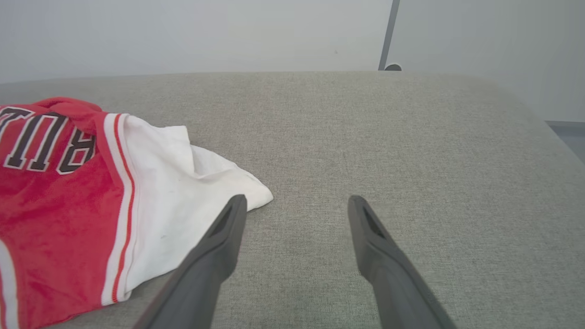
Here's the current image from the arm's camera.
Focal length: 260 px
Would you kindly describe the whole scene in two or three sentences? A red and white piece of fabric with dark, white-edged lettering lies on the left side of a grey, textured surface. Two dark gripper fingers reach in from the bottom edge, and most of the surface to the right is bare. A plain pale wall is behind it.
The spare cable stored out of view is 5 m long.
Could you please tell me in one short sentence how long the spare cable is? The spare cable is 5 m long.
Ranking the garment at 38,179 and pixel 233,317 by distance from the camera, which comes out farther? The garment at 38,179 is further.
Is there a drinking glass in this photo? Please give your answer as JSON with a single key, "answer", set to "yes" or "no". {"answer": "no"}
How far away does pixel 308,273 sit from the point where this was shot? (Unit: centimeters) Its depth is about 18.8 centimetres.
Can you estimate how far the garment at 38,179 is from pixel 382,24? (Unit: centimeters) My estimate is 58.6 centimetres.
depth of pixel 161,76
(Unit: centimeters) It's 39.4 centimetres away.
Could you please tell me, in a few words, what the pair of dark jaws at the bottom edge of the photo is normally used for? Gripping and picking up objects
